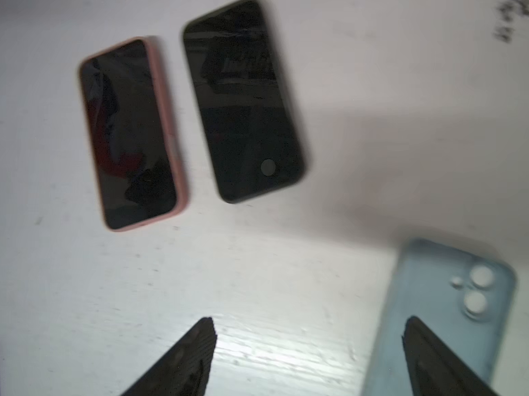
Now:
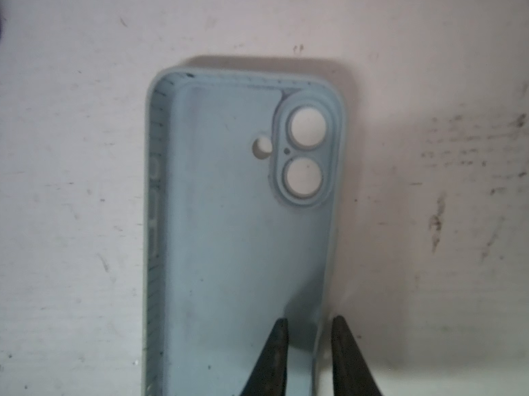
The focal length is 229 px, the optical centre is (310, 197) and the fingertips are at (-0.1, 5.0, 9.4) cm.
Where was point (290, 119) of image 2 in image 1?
[473, 270]
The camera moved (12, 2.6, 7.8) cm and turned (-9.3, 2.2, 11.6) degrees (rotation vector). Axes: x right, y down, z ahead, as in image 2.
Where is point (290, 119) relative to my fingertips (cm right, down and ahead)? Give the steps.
Match in image 1: (473, 270)
Lens distortion: small
With the camera's turn undone = (473, 270) rotated by (9.3, -2.2, -11.6) degrees = (463, 198)
Shift in x = 463 - 290 = 173 px
Pixels from centre = 463 - 310 = 153 px
Depth = (focal length * move right - pixels from centre * move ahead) / shift = (229 * 12 - 153 * 7.8) / 173 = (2748 - 1193.4) / 173 = 1554.6 / 173 = 9.0 cm
Right of the camera ≈ -0.8 cm
Down from the camera ≈ -2.9 cm
From the fingertips = (right, down, depth) - fingertips = (-0.8, -2.9, 9.0) - (-0.1, 5.0, 9.4) = (-0.7, -7.9, -0.4) cm
If I closed now, would that point be between the fingertips? no
